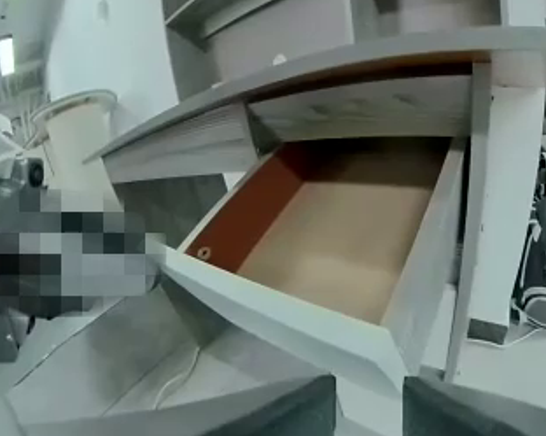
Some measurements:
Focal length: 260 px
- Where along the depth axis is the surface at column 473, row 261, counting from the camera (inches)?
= 6.2
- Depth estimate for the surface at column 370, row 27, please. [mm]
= 442
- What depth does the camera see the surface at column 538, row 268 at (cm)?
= 45.2
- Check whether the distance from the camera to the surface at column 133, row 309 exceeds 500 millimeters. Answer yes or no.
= yes
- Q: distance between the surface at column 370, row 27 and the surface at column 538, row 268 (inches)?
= 28.5
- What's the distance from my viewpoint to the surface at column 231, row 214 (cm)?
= 25.3
